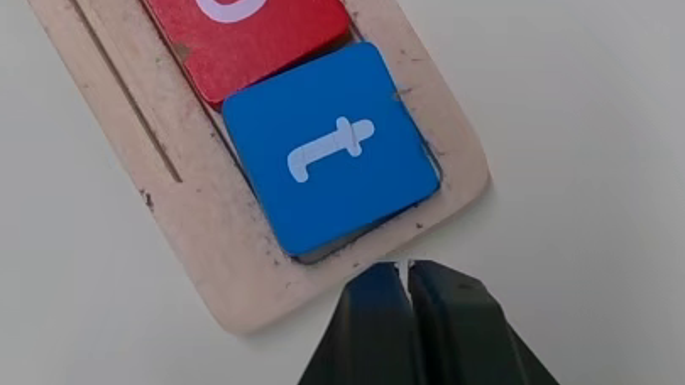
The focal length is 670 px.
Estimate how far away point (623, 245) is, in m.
0.13
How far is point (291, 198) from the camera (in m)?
0.12
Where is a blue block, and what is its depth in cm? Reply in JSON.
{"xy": [332, 151], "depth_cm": 12.2}
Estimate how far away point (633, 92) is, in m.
0.14
